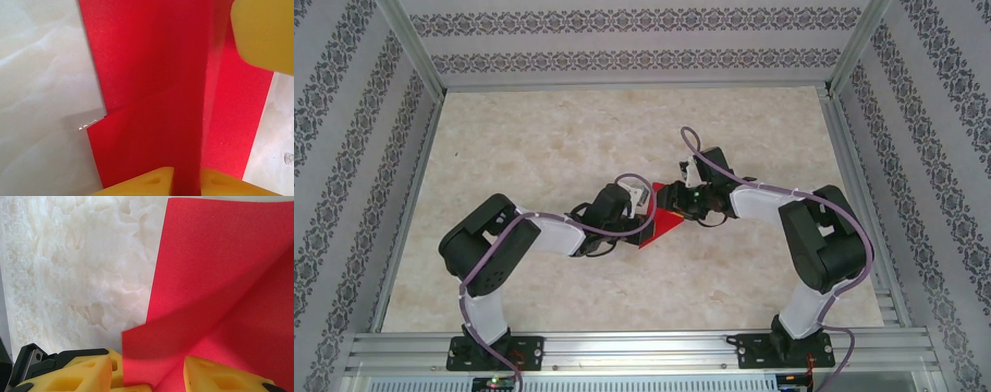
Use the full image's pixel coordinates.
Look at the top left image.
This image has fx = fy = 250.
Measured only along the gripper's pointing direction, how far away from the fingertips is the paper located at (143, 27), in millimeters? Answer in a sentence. The remaining forward travel before the fingers are even with the paper located at (143, 27) is 36 millimeters.
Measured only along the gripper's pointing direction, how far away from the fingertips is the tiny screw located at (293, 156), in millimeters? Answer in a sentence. The remaining forward travel before the fingers are even with the tiny screw located at (293, 156) is 37 millimeters.
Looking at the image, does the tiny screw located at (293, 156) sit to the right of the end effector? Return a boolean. True
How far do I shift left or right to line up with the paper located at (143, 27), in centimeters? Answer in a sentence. The lateral offset of the paper located at (143, 27) from the gripper fingertips is 1.8 centimeters left.
